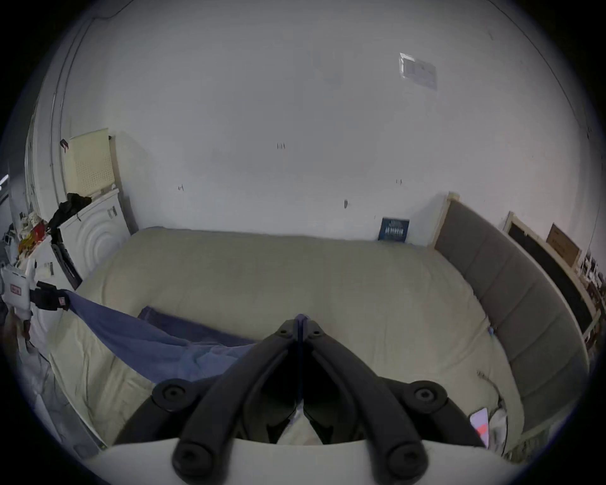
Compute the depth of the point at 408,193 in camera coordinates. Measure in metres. approx. 0.844 metres
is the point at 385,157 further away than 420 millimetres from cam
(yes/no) yes
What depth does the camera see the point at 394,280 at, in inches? approx. 26.0 inches
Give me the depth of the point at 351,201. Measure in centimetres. approx. 90.4 centimetres
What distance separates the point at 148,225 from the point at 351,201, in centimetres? approx. 151.1 centimetres
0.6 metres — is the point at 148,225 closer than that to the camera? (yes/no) no
